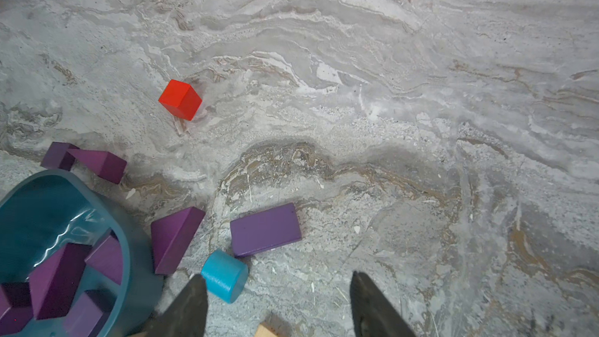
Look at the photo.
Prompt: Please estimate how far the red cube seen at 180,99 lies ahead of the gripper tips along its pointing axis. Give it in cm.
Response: 21.4

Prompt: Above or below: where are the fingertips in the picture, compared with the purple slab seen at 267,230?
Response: below

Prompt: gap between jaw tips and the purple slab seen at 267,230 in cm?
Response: 13.4

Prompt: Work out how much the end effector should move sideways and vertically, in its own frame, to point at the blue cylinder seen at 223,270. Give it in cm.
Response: left by 4.8 and down by 9.1

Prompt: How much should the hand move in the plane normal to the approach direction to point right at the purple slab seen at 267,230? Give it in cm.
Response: left by 1.4 and down by 7.8

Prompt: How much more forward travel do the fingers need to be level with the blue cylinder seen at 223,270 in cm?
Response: 7.9

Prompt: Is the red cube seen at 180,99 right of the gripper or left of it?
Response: left

